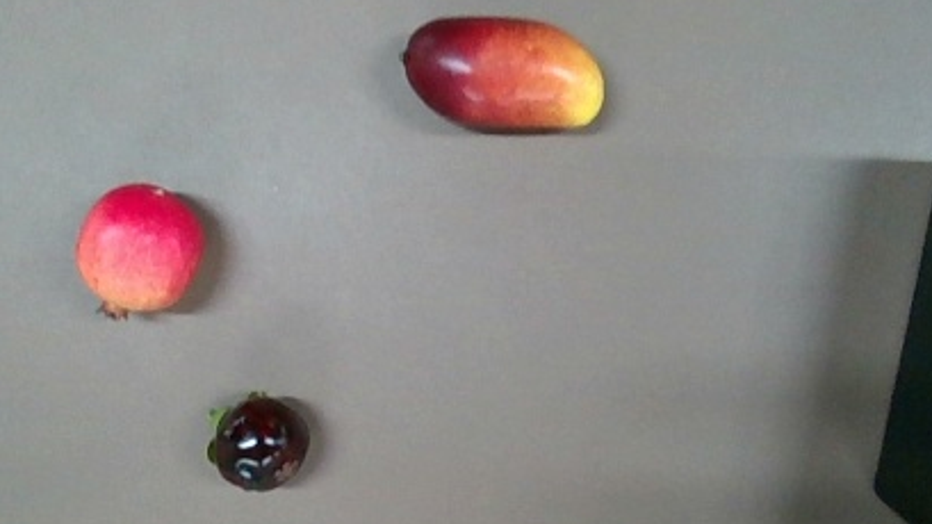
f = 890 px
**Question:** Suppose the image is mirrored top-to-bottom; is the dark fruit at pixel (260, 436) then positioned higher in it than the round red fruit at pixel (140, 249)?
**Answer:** yes

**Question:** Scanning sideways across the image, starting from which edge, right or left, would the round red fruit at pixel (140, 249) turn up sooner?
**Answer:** left

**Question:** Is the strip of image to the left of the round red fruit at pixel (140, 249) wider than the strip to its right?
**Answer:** no

